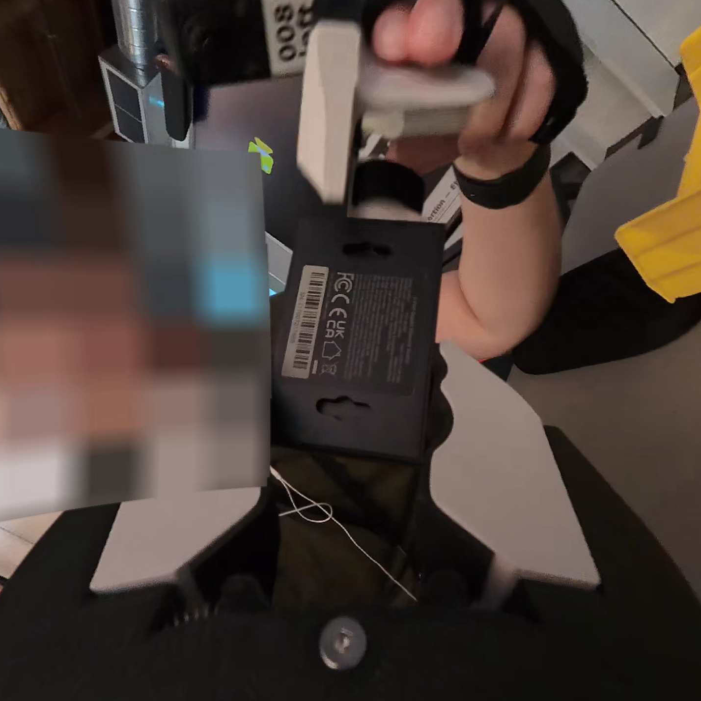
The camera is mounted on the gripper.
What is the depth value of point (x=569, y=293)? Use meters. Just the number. 0.399
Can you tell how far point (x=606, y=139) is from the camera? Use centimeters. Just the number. 230.1
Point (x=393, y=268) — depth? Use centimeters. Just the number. 13.5
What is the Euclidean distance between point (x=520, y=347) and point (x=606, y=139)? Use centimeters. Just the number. 256.8
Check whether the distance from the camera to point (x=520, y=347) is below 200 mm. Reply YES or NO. NO
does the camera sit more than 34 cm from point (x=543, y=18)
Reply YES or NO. NO
